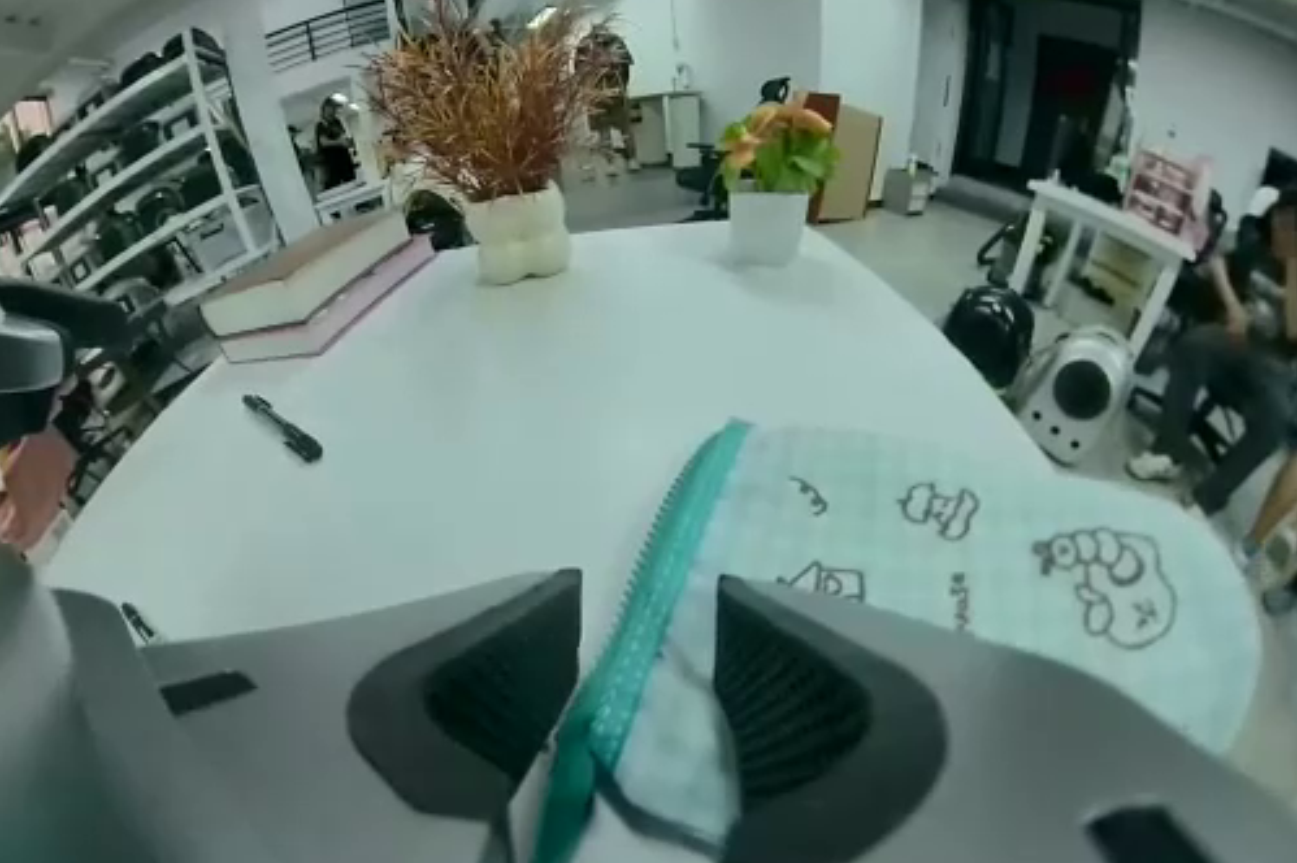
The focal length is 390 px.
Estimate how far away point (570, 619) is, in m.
0.099
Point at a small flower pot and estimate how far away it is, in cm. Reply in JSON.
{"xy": [523, 237], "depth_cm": 33.2}
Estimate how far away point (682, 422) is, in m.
0.195
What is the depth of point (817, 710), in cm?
6.2
